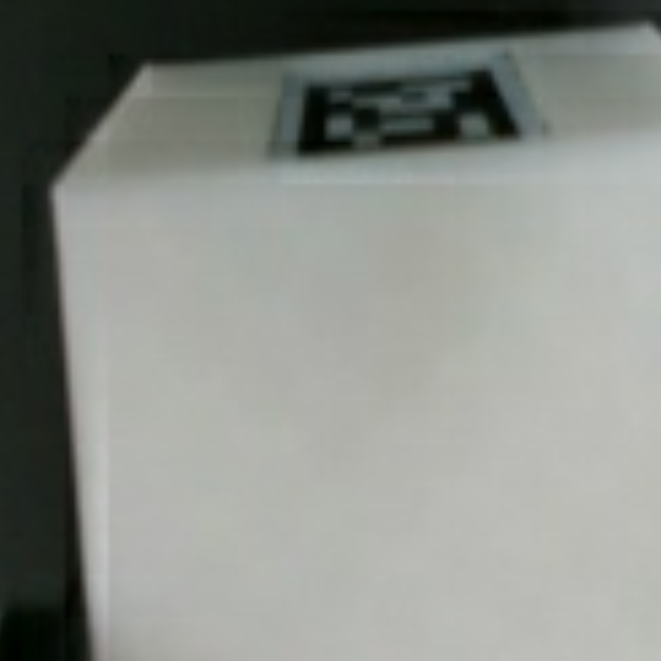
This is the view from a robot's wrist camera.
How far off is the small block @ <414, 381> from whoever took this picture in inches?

2.7 inches.

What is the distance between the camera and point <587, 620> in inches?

2.9 inches.

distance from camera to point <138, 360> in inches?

2.7 inches.

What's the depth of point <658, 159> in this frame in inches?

2.6 inches.

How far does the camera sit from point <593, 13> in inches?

4.2 inches.

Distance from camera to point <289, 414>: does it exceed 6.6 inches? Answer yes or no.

No.

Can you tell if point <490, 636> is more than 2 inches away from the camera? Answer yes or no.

Yes.

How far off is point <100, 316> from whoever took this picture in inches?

2.7 inches.

